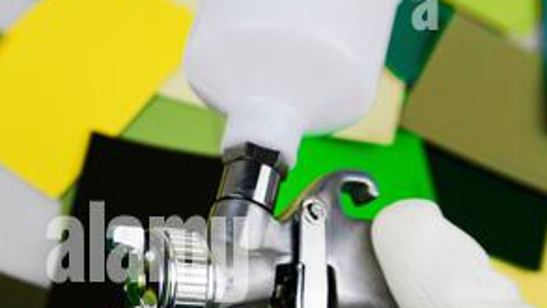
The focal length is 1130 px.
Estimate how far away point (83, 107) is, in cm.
50.6
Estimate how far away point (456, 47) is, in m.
0.513
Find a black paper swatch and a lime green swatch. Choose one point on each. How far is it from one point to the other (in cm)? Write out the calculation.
Black paper swatch: at (92, 301), depth ≈ 47.5 cm
Lime green swatch: at (363, 157), depth ≈ 50.5 cm
Offset in the image plane ≈ 13.5 cm
Depth offset = 50.5 - 47.5 = 3.0 cm
Straight-line distance = sqrt(offset in the image plane^2 + depth offset^2) = sqrt(13.5^2 + 3.0^2) = 13.8 cm
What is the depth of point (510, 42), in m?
0.518
